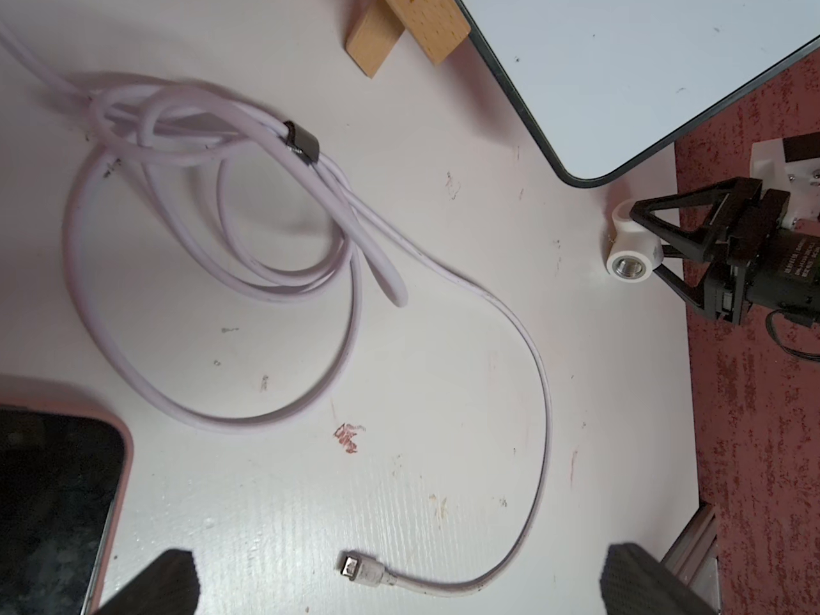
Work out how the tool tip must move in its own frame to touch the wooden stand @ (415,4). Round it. Right by 1 cm / up by 12 cm / forward by 15 cm.
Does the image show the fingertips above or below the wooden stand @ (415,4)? Below.
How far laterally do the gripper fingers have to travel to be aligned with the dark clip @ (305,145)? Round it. Left by 4 cm.
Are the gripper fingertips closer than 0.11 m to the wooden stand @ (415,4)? Nope.
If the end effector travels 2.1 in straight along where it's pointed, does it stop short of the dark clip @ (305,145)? Yep.
